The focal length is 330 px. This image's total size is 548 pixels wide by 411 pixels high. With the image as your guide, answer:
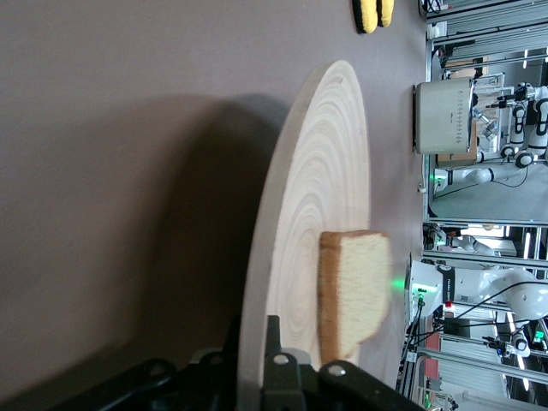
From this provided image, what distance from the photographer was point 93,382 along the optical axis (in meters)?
0.128

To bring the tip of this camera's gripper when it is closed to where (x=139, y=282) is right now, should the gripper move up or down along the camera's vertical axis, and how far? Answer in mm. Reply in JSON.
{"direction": "up", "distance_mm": 29}

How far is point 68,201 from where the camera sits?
117 mm

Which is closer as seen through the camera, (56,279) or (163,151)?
(56,279)

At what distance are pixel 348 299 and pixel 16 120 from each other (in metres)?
0.241

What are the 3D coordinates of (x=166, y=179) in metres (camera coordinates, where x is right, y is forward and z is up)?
(-0.053, 0.159, 0.014)

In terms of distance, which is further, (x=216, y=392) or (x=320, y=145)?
(x=320, y=145)

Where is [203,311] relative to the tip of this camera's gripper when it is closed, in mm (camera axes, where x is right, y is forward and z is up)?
(-31, 21, 5)

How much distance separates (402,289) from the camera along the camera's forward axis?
3.423 feet

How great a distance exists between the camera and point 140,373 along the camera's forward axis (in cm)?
10.7

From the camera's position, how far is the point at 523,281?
3.196ft

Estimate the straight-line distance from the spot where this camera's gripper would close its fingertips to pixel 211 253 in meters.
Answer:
0.053

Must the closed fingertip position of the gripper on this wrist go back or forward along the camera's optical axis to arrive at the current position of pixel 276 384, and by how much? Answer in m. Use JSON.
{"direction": "back", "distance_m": 0.066}

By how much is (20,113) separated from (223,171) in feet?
0.351

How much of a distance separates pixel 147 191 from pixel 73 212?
0.035 meters

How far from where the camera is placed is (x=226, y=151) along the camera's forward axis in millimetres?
200

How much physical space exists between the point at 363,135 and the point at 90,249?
0.815 feet

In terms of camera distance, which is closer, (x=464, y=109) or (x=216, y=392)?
(x=216, y=392)

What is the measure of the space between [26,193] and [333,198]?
0.212m

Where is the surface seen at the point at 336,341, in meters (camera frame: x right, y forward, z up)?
(0.048, 0.261, -0.104)

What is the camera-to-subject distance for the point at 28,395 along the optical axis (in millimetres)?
108

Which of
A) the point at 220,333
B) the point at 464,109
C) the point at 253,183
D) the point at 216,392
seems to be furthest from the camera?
the point at 464,109

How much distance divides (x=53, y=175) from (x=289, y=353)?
0.344 ft

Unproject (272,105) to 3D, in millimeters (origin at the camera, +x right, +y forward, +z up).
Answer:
(-3, 250, 78)

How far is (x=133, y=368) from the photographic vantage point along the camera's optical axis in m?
0.111

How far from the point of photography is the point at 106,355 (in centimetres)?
13.3

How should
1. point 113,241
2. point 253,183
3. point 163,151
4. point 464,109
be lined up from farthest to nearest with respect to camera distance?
point 464,109
point 253,183
point 163,151
point 113,241
